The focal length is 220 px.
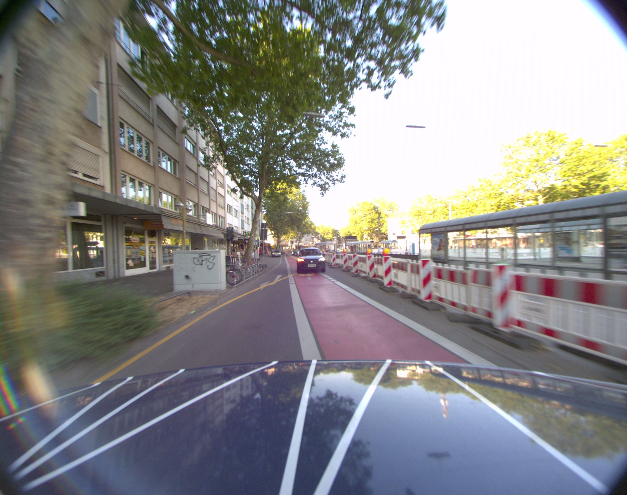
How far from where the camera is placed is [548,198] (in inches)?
1274

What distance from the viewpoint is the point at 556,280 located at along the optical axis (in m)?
8.32

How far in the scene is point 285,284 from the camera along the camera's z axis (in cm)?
1041

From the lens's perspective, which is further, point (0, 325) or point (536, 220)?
point (536, 220)

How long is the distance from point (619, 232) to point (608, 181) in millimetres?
33928

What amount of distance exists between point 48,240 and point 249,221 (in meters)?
47.0

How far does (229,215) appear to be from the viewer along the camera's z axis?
105 ft

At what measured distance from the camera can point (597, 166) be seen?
1044 inches

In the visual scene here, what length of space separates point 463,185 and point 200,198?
59.8 m

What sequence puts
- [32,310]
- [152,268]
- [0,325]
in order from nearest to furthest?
[0,325] < [32,310] < [152,268]

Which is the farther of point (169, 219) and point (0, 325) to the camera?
point (169, 219)

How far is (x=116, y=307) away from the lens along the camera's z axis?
11.2ft

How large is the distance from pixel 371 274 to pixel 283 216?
4112cm

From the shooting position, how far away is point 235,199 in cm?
3546

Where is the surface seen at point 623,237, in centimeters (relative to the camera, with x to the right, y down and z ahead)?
(931, -39, 664)

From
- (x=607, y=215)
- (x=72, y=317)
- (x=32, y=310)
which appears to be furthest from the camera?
(x=607, y=215)

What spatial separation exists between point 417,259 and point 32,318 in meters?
17.7

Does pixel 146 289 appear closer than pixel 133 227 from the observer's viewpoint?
Yes

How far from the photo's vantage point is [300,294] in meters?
8.00

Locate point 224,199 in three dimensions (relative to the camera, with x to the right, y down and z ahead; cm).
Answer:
(-1229, -681, 2982)

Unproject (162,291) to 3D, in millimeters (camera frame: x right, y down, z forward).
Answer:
(-6099, 1655, 8800)

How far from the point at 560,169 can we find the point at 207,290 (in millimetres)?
42530

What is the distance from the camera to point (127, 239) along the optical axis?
1440cm
